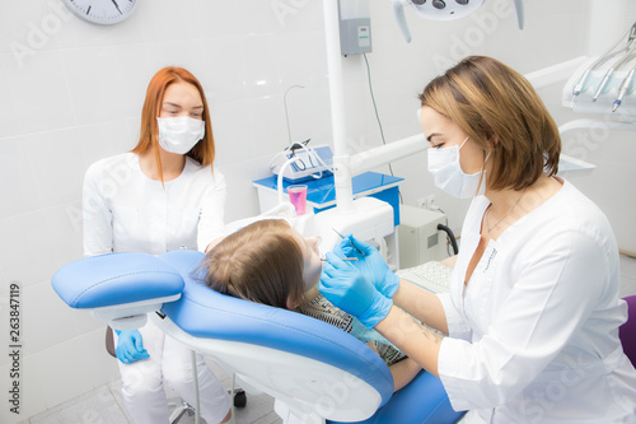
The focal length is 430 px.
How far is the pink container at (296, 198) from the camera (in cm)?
174.3
